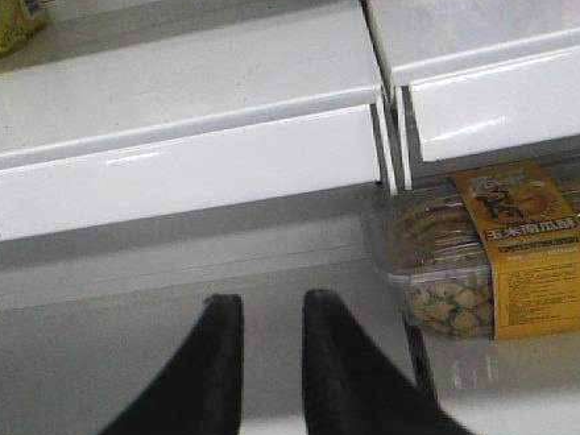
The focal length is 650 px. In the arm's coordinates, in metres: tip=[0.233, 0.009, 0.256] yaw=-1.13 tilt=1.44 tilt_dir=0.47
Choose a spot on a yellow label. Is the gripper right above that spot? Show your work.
Yellow label: at (539, 248)
Going straight down, the gripper lands: below the picture
Error right in the picture ≈ 0.159 m
Error up in the picture ≈ 0.293 m
Picture right, in the arm's axes = (cos(yaw), sin(yaw)) = (cos(-1.13), sin(-1.13)) = (0.427, -0.904)
Picture up, in the arm's axes = (-sin(yaw), cos(yaw)) = (0.904, 0.427)
Move = error right × picture right + error up × picture up = 0.159 × (0.427, -0.904) + 0.293 × (0.904, 0.427) = (0.333, -0.019) m
Target = tip + move = (0.233, 0.009) + (0.333, -0.019) = (0.566, -0.010) m
Length of the move = √(0.333² + (-0.019)²) = 0.334 m
Lined up (within 0.02 m)? 0.334 ≥ 0.02, so no
